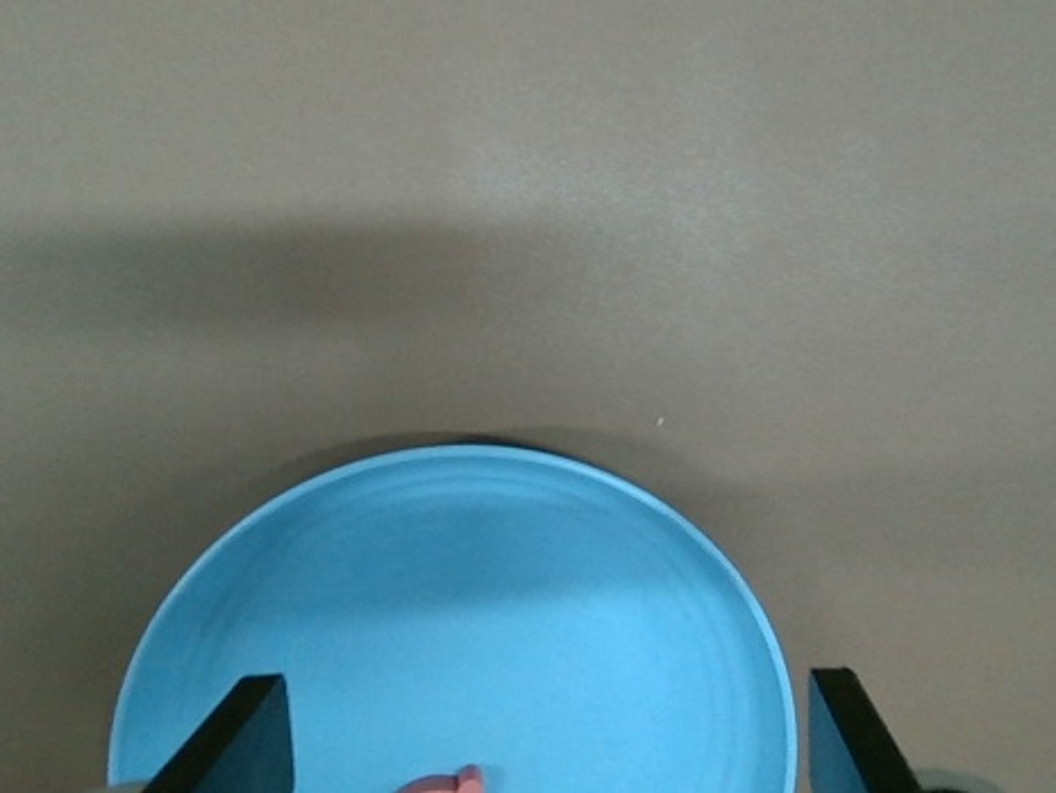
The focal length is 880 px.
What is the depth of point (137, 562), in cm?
25.9
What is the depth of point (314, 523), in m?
0.250
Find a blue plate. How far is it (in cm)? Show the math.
Position in the image: (500, 610)
Edges: (128, 674), (784, 674)
Size in pixels = 784 − 128 = 656 px
True size ≈ 18.5 cm
Depth = focal length × true size / size in pixels = 880 × 18.5 / 656 = 24.8 cm
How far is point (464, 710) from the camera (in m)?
0.271
